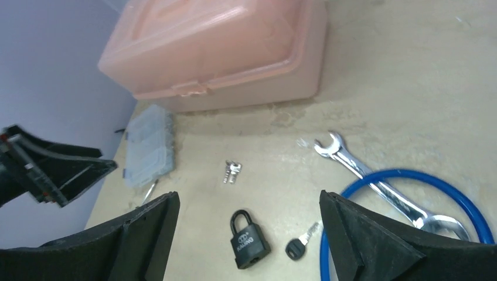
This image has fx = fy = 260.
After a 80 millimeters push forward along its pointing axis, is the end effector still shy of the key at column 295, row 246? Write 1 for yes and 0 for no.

0

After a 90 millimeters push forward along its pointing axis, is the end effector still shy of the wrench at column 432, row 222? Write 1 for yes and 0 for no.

0

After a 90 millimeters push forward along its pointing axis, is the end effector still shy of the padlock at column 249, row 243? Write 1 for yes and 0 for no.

0

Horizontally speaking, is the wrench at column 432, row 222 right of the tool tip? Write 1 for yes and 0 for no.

1

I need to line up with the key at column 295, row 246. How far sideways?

64 millimeters to the right.

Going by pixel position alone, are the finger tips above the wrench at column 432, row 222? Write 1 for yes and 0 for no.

1.

